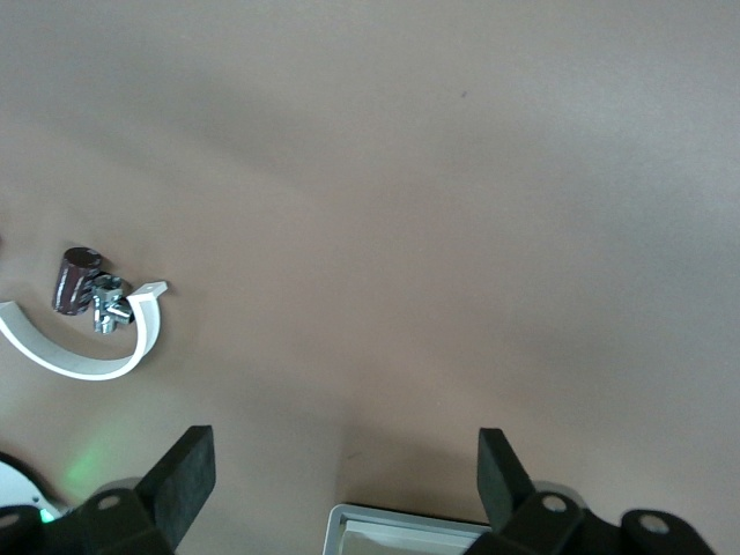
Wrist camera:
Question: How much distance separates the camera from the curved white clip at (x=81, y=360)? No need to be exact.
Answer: Measured from the camera, the curved white clip at (x=81, y=360) is 46 centimetres away.

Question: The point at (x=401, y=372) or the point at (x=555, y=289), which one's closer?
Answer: Between the point at (x=401, y=372) and the point at (x=555, y=289), the nearer to the camera turns out to be the point at (x=555, y=289).

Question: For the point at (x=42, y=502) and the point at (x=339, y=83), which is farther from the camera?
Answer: Between the point at (x=42, y=502) and the point at (x=339, y=83), the more distant from the lens is the point at (x=42, y=502).

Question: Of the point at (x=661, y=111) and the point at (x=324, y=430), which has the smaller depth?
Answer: Of the point at (x=661, y=111) and the point at (x=324, y=430), nearest the camera position is the point at (x=661, y=111).

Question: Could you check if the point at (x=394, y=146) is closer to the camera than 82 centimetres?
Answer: Yes

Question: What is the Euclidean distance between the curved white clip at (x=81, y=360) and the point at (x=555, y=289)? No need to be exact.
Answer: The 3D distance between the curved white clip at (x=81, y=360) and the point at (x=555, y=289) comes to 47 centimetres.

